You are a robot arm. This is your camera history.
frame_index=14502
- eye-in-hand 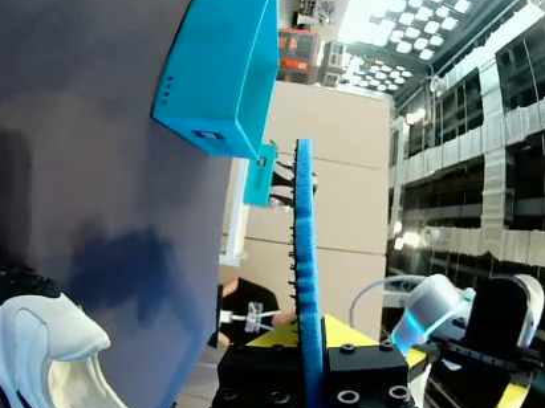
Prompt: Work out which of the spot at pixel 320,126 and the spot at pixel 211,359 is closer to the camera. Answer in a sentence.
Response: Weighing the spot at pixel 320,126 against the spot at pixel 211,359 for camera distance, the nearer is the spot at pixel 211,359.

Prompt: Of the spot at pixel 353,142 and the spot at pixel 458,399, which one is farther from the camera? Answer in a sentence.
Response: Between the spot at pixel 458,399 and the spot at pixel 353,142, the more distant from the lens is the spot at pixel 458,399.

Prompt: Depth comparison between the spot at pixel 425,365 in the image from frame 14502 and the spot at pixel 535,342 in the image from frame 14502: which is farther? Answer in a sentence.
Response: Checking the spot at pixel 425,365 in the image from frame 14502 against the spot at pixel 535,342 in the image from frame 14502, the farther from the camera turns out to be the spot at pixel 535,342 in the image from frame 14502.

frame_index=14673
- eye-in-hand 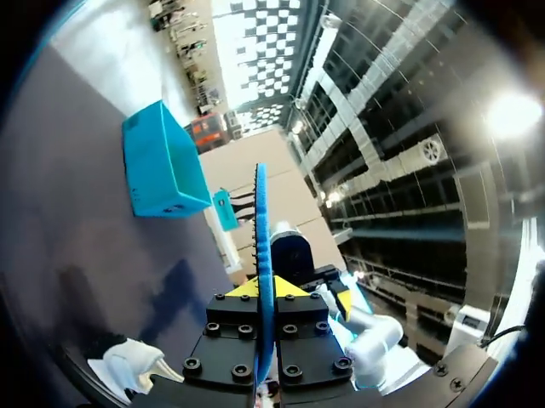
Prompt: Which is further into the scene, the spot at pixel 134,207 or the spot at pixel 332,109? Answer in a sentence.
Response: Of the spot at pixel 134,207 and the spot at pixel 332,109, the more remote from the camera is the spot at pixel 332,109.

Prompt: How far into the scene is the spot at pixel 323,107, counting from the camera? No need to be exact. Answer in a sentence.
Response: From the viewpoint of this photo, the spot at pixel 323,107 is 570 cm away.

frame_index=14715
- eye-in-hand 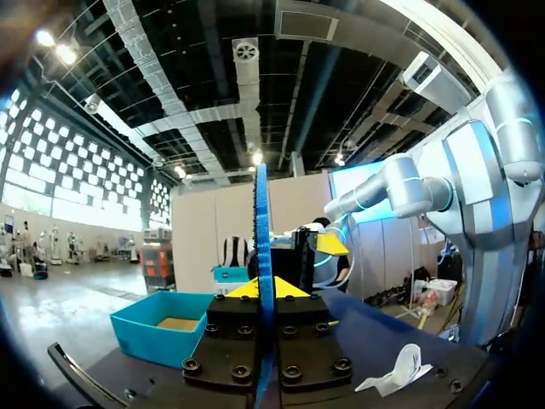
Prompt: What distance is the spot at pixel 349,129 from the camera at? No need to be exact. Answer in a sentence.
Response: The photo places the spot at pixel 349,129 at a depth of 576 cm.

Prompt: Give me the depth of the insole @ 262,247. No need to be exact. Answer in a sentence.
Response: The photo places the insole @ 262,247 at a depth of 10 cm.

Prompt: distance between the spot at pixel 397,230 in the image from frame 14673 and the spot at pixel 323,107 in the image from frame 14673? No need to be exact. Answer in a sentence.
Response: The actual distance between the spot at pixel 397,230 in the image from frame 14673 and the spot at pixel 323,107 in the image from frame 14673 is close to 496 cm.

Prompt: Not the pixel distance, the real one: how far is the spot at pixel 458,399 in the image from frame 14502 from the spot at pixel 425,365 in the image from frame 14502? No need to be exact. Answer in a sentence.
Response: The spot at pixel 458,399 in the image from frame 14502 and the spot at pixel 425,365 in the image from frame 14502 sit about 629 cm from each other.

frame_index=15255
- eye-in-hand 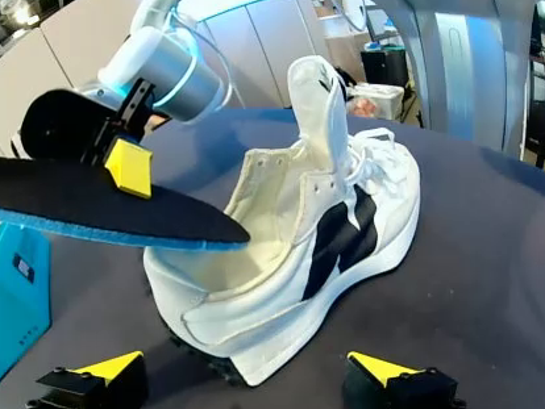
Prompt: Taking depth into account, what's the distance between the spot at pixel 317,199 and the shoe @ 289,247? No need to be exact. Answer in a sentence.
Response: Going straight from the spot at pixel 317,199 to the shoe @ 289,247 covers 4 cm.

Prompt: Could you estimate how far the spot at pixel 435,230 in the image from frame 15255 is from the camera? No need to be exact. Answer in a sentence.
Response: Relative to the camera, the spot at pixel 435,230 in the image from frame 15255 sits at a depth of 25 cm.

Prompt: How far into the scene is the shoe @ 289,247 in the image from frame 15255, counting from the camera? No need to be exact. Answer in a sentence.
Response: The shoe @ 289,247 in the image from frame 15255 has a depth from the camera of 16 cm.

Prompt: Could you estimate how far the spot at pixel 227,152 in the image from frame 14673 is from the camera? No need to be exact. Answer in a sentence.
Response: Along the camera's viewing axis, the spot at pixel 227,152 in the image from frame 14673 is 264 cm out.

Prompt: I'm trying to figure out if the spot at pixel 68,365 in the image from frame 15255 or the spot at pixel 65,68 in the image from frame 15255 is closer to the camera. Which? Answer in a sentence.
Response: Checking the spot at pixel 68,365 in the image from frame 15255 against the spot at pixel 65,68 in the image from frame 15255, the one with less depth is the spot at pixel 68,365 in the image from frame 15255.

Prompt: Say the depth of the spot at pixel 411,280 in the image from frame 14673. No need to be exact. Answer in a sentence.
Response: The spot at pixel 411,280 in the image from frame 14673 is at a depth of 416 cm.

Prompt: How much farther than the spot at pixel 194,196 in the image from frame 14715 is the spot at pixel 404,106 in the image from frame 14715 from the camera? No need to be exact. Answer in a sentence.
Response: The spot at pixel 404,106 in the image from frame 14715 sits deeper in the scene than the spot at pixel 194,196 in the image from frame 14715, by 137 cm.

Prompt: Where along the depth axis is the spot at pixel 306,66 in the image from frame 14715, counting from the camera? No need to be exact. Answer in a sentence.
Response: From the lens, the spot at pixel 306,66 in the image from frame 14715 is about 348 cm away.

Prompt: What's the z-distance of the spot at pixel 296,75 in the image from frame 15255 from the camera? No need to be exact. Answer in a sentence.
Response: The spot at pixel 296,75 in the image from frame 15255 sits 19 cm from the camera.

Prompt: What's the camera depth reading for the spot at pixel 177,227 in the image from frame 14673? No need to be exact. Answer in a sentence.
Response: The camera's distance to the spot at pixel 177,227 in the image from frame 14673 comes out to 60 cm.

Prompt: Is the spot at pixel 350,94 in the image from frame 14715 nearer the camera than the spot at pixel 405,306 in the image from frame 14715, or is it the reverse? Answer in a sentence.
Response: Comparing the spot at pixel 350,94 in the image from frame 14715 with the spot at pixel 405,306 in the image from frame 14715, the nearer to the camera is the spot at pixel 405,306 in the image from frame 14715.

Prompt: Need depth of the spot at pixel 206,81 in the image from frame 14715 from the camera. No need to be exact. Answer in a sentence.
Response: The camera is separated from the spot at pixel 206,81 in the image from frame 14715 by 380 cm.

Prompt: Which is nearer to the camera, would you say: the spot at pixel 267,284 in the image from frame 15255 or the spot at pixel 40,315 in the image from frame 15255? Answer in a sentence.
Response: Between the spot at pixel 267,284 in the image from frame 15255 and the spot at pixel 40,315 in the image from frame 15255, the one closer to the camera is the spot at pixel 267,284 in the image from frame 15255.

